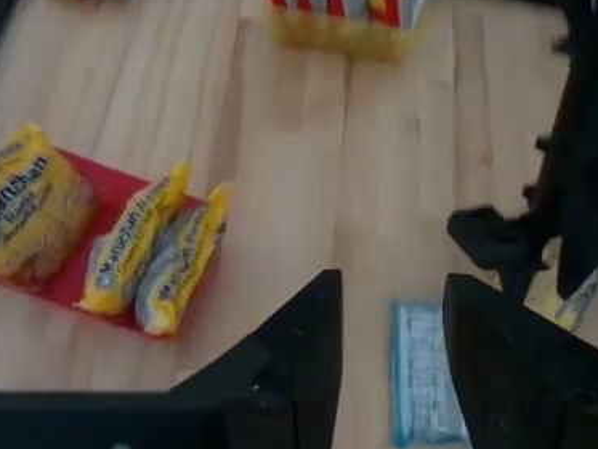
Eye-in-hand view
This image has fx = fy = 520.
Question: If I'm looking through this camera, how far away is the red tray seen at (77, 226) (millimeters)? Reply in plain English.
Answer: The distance between the lens and the red tray seen at (77, 226) is 479 mm.

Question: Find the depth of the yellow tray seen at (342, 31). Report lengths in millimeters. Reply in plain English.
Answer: From the viewpoint of this photo, the yellow tray seen at (342, 31) is 592 mm away.

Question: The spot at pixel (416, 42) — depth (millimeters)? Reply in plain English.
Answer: The spot at pixel (416, 42) lies at roughly 653 mm from the camera.

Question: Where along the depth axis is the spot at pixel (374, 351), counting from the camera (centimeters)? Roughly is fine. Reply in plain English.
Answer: Measured from the camera, the spot at pixel (374, 351) is 50 cm away.

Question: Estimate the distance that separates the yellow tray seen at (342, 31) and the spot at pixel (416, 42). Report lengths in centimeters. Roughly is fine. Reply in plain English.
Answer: The 3D distance between the yellow tray seen at (342, 31) and the spot at pixel (416, 42) comes to 12 cm.

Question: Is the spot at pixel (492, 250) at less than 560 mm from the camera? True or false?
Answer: true

